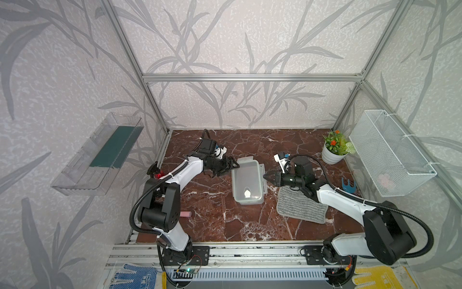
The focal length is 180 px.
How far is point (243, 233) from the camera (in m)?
0.810
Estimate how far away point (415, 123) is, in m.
0.699
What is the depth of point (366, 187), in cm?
97.2
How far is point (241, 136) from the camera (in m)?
1.193
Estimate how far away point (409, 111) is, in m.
0.722
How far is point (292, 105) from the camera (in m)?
1.133
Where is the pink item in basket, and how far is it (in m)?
(384, 179), 0.764 m
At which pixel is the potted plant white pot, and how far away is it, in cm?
(328, 157), 99.0 cm
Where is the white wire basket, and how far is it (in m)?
(400, 166), 0.621 m
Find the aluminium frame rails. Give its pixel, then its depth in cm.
(360, 77), 95.2 cm
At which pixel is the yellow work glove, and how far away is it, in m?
(377, 277), 0.699 m
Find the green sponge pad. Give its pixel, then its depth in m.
(114, 155), 0.628 m
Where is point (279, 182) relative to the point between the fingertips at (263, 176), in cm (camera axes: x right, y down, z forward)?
5.7, 0.9, -9.3
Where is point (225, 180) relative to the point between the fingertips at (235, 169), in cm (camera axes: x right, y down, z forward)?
-5.8, 7.3, 9.2
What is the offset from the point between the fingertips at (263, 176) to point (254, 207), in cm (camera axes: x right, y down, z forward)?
-3.8, 16.5, 5.9
